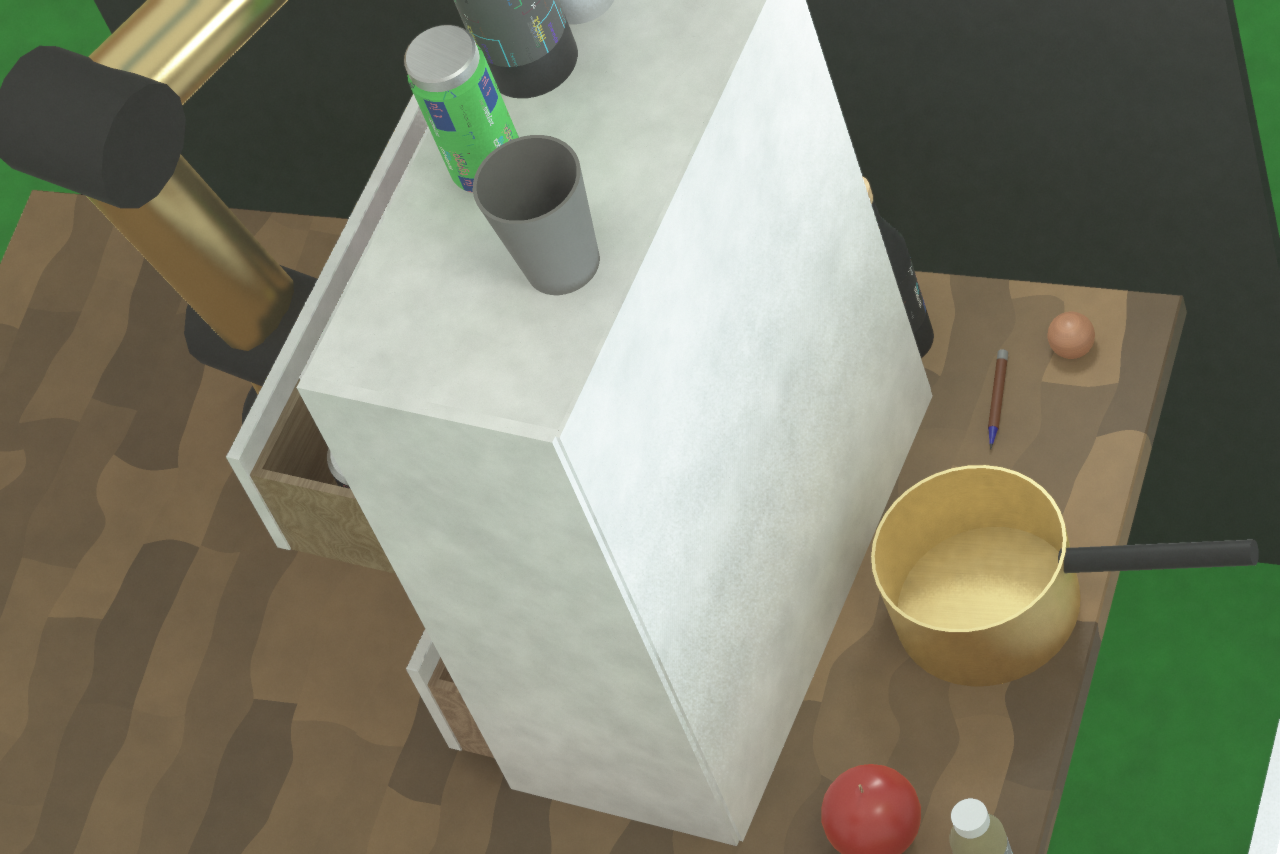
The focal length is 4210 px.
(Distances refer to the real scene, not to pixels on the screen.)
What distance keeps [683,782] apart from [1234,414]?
3.551ft

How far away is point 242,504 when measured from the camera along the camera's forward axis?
12.986ft

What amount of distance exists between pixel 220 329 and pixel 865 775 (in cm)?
72.4

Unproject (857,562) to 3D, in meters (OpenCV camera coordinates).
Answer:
(0.193, 0.120, 3.745)

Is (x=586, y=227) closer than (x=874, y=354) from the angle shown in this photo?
Yes

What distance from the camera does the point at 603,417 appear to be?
3189 millimetres

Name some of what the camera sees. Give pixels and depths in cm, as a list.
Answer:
- cup (540,211): 320.8 cm
- pen (997,395): 380.9 cm

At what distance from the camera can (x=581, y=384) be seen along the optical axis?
3.148 meters

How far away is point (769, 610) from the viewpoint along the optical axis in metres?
3.575

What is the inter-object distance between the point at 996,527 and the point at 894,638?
5.45 inches

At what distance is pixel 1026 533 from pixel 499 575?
1.931 ft

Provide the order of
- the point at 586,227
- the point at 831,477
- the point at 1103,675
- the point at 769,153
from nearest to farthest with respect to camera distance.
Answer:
the point at 586,227 → the point at 769,153 → the point at 831,477 → the point at 1103,675

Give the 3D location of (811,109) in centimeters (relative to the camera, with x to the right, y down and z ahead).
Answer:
(14.0, -26.0, 344.5)

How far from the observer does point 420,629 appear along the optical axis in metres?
3.829

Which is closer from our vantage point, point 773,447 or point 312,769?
point 773,447

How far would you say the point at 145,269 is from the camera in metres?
4.152

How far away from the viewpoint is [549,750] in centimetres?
360.5

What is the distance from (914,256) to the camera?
14.191 feet
